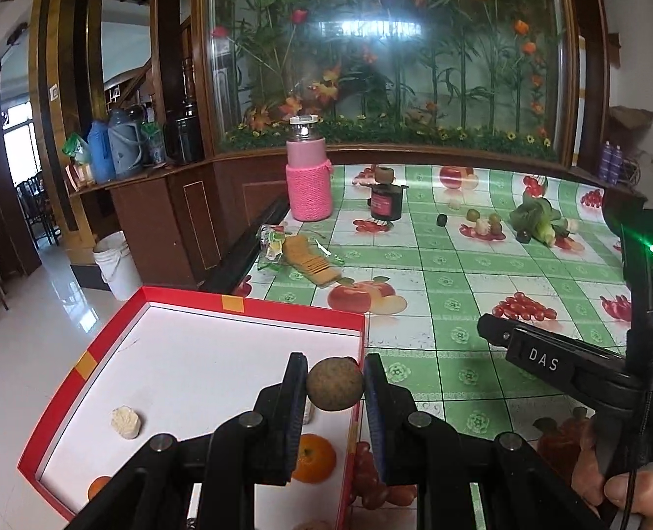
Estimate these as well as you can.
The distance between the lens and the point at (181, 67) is 122 centimeters.
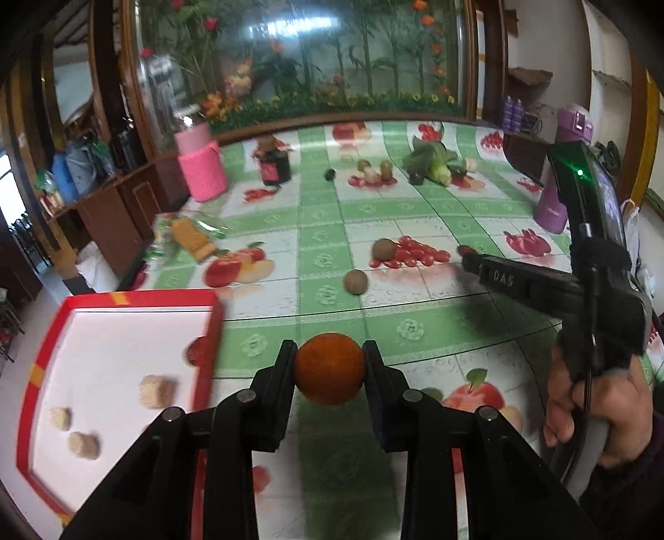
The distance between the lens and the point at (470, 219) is 32 centimeters.
